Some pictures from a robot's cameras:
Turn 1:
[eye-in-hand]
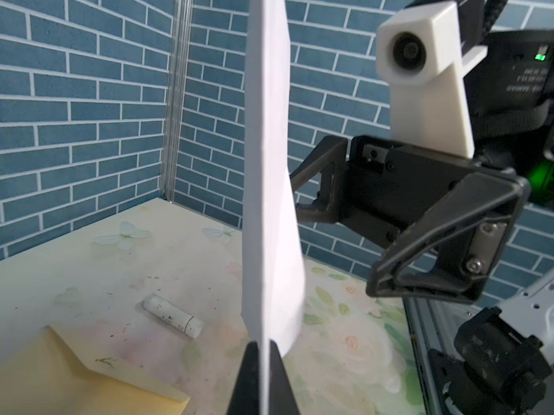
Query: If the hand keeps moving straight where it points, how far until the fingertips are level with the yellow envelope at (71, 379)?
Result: 14.3 cm
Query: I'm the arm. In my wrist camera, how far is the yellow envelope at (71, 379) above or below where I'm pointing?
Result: 24.6 cm down
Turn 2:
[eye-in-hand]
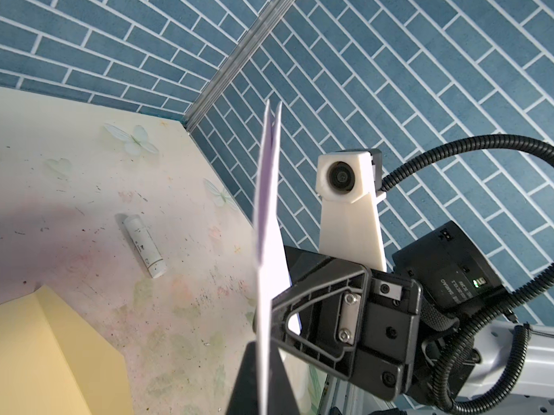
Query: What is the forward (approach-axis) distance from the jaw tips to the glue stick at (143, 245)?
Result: 28.0 cm
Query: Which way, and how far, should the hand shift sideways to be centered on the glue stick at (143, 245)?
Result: 17.3 cm to the left
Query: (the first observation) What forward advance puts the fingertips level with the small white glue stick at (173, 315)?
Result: 23.9 cm
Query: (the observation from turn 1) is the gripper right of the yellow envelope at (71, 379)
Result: Yes
